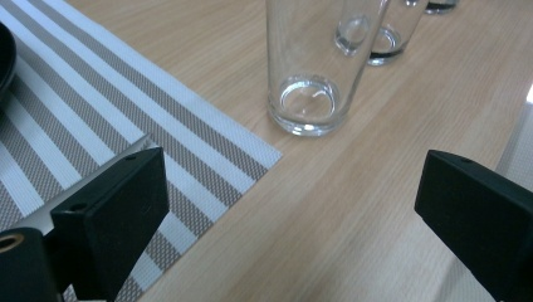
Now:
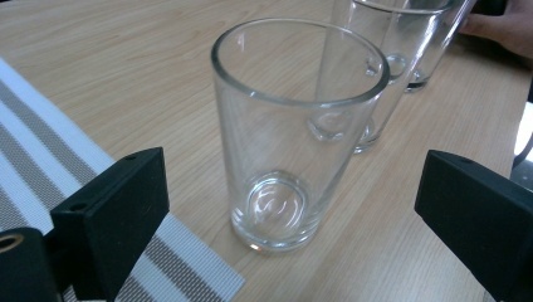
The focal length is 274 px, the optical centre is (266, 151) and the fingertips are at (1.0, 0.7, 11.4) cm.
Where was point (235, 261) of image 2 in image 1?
[273, 141]
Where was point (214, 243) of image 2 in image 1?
[254, 129]
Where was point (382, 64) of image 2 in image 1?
out of view
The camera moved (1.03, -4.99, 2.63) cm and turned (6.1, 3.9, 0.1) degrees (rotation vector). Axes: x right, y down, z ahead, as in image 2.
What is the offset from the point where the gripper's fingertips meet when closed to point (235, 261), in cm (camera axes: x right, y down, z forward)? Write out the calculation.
Same point in image 1: (273, 141)
Lens distortion: small
With the camera's turn undone = (273, 141) rotated by (-6.1, -3.9, -0.1) degrees = (254, 170)
Disparity in y = 170 - 261 = -91 px
Pixels from centre = 170 - 151 = 19 px
Depth = (focal length × move down - pixels from centre × move ahead) / disparity = (274 × (-4.99) - 19 × 2.63) / (-91) = (-1367.26 - 49.97) / (-91) = -1417.23 / (-91) = 15.6 cm
Right of the camera = (x - centre x) × depth / focal length = (235 - 266) × 15.6 / 274 = -1.8 cm
Down from the camera = (y - centre y) × depth / focal length = (261 - 151) × 15.6 / 274 = 6.3 cm
From the fingertips = (right, down, depth) - fingertips = (-1.8, 6.3, 15.6) - (1.0, 0.7, 11.4) = (-2.8, 5.6, 4.2) cm
Between the fingers? no
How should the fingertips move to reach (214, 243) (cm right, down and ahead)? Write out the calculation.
Same point in image 1: (254, 129)
Lens distortion: small
With the camera's turn undone = (254, 129) rotated by (-6.1, -3.9, -0.1) degrees = (235, 158)
Disparity in y = 158 - 243 = -85 px
Pixels from centre = 158 - 151 = 7 px
Depth = (focal length × move down - pixels from centre × move ahead) / disparity = (274 × (-4.99) - 7 × 2.63) / (-85) = (-1367.26 - 18.41) / (-85) = -1385.67 / (-85) = 16.3 cm
Right of the camera = (x - centre x) × depth / focal length = (214 - 266) × 16.3 / 274 = -3.1 cm
Down from the camera = (y - centre y) × depth / focal length = (243 - 151) × 16.3 / 274 = 5.5 cm
From the fingertips = (right, down, depth) - fingertips = (-3.1, 5.5, 16.3) - (1.0, 0.7, 11.4) = (-4.1, 4.8, 4.9) cm
Between the fingers? no
